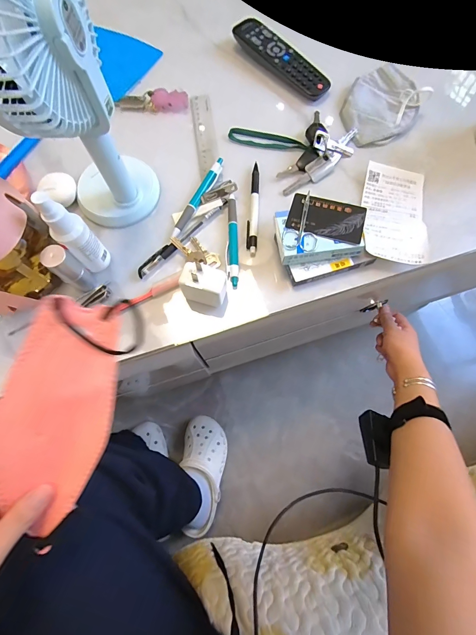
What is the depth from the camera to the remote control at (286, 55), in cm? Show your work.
Edges: (237, 23), (324, 95)
Physical span across the line of sight ≈ 16.6 cm
Apparent span = √((324 - 237)² + (95 - 23)²) = 113 px
Focal length ≈ 300 px
Depth = focal length · physical span / apparent span = 300 · 16.6 / 113 = 44.1 cm
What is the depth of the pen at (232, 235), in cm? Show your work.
Edges: (233, 194), (233, 288)
Physical span across the line of sight ≈ 11.6 cm
Apparent span = 288 - 194 = 94 px
Depth = focal length · physical span / apparent span = 300 · 11.6 / 94 = 37.0 cm
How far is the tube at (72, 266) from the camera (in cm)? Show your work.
Edges: (45, 248), (92, 290)
Physical span across the line of sight ≈ 6.8 cm
Apparent span = √((92 - 45)² + (290 - 248)²) = 63 px
Depth = focal length · physical span / apparent span = 300 · 6.8 / 63 = 32.4 cm
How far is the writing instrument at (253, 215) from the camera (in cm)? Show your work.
Edges: (256, 162), (251, 255)
Physical span across the line of sight ≈ 12.0 cm
Apparent span = √((256 - 251)² + (255 - 162)²) = 93 px
Depth = focal length · physical span / apparent span = 300 · 12.0 / 93 = 38.7 cm
